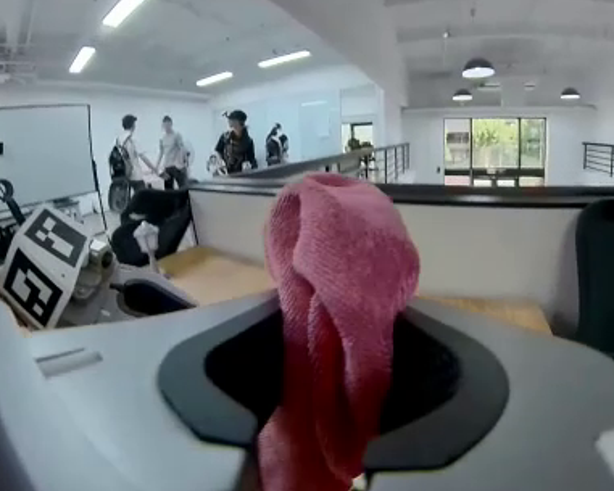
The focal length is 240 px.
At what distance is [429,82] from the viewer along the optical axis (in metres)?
5.23

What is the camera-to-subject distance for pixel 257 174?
1.39 metres

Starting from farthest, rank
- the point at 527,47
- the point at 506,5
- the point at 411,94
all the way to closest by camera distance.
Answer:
the point at 411,94 > the point at 527,47 > the point at 506,5

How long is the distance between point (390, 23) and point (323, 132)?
9.334 ft

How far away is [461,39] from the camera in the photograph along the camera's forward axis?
321.0 cm

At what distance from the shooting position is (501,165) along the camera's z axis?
5.29 m

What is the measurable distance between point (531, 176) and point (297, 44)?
7.36 metres

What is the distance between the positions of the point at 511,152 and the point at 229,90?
8.36m

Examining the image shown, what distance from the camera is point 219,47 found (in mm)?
4434

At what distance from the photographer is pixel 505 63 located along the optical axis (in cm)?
370.2

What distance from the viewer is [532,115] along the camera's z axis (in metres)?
4.32

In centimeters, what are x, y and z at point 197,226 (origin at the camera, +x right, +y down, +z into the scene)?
(-46.8, -6.7, 102.3)

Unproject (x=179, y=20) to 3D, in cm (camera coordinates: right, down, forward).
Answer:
(-256.9, -388.3, 302.4)

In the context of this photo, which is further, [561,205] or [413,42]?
[413,42]

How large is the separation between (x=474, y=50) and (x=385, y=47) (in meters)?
2.62

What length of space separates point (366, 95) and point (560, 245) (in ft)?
17.58

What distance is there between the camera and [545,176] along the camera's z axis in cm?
475.5

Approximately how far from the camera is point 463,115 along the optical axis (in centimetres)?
519.6

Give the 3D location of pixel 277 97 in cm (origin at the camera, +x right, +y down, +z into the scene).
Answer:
(-83.4, -366.3, 536.8)

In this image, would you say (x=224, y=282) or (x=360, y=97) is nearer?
(x=224, y=282)

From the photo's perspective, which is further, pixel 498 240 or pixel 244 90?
pixel 244 90

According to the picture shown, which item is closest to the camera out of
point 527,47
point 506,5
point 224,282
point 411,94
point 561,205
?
point 561,205

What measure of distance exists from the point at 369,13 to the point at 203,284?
3932 millimetres
